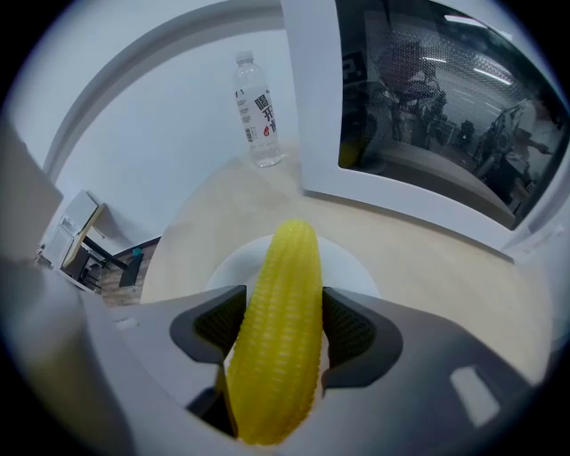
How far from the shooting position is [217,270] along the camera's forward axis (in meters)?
0.125

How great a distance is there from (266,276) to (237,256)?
0.183ft

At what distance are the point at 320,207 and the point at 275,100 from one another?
34.60 inches

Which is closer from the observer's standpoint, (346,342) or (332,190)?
(346,342)

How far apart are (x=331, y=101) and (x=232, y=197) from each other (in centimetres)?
19.8

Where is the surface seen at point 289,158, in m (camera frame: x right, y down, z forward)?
(0.011, -0.146, 0.287)

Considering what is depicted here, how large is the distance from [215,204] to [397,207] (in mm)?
265

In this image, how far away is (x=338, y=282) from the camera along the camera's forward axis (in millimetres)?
105

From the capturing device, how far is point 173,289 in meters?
0.125

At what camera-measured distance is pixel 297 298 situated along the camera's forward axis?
78 millimetres

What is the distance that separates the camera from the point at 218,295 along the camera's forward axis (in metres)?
0.070

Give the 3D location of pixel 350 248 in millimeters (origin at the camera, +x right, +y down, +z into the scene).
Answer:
(69, 26, 133)

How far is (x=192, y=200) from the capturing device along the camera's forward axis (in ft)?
0.787

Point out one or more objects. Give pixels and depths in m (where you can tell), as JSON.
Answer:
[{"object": "corn cob", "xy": [289, 268], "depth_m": 0.093}, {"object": "white plate", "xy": [356, 270], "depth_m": 0.109}, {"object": "white microwave", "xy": [427, 108]}, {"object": "clear water bottle", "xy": [256, 111]}, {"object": "pale round bench", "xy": [427, 268]}]

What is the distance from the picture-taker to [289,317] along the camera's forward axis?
69mm

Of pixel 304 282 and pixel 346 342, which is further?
pixel 304 282

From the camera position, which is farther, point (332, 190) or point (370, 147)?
point (332, 190)

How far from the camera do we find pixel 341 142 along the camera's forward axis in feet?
0.377
